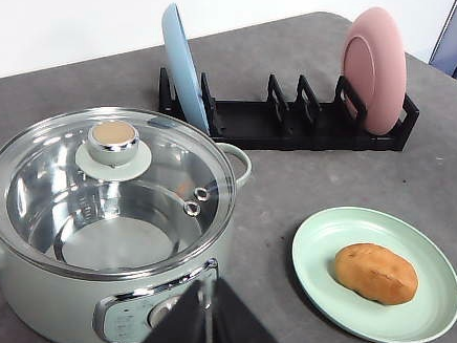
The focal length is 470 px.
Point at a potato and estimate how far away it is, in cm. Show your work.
Location: (367, 268)
Edges: (364, 297), (387, 250)
Span in pixels = √((387 - 364)² + (297 - 250)²) = 52 px
True span ≈ 6.2 cm
Depth = focal length · true span / span in pixels = 470 · 6.2 / 52 = 56.0 cm
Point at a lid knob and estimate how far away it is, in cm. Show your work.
Location: (113, 141)
Edges: (87, 143), (138, 143)
Span in pixels = 138 - 87 = 51 px
True span ≈ 4.7 cm
Depth = focal length · true span / span in pixels = 470 · 4.7 / 51 = 43.3 cm
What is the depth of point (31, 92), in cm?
82.4
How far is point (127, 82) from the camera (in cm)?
88.4
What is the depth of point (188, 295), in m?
0.11
